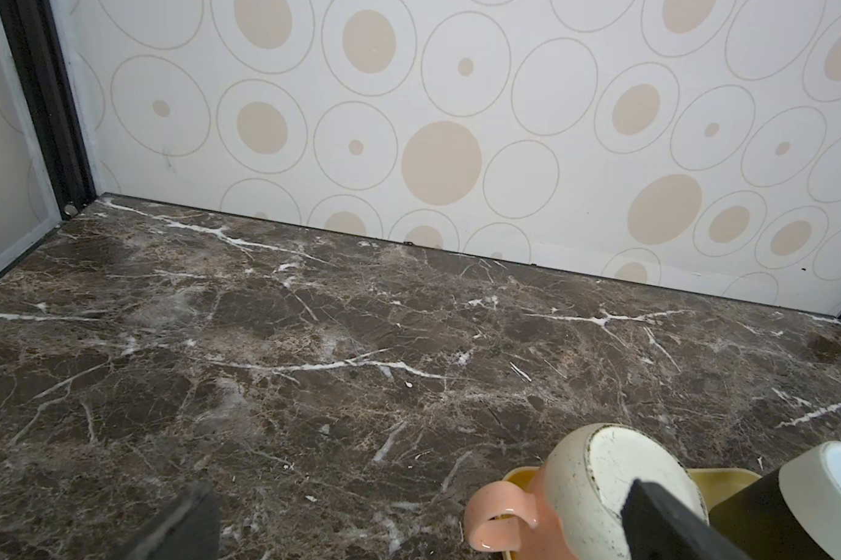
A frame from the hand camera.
- gripper to the handle @ (490,533): go left or go right?
- right
- How much space is there between your fingertips and the mug @ (559,531)? Give it in cm.
- 16.4 cm
- Report the distance the handle @ (490,533) lies ahead of the fingertips along the gripper's heading. Give it in cm.
- 9.6 cm
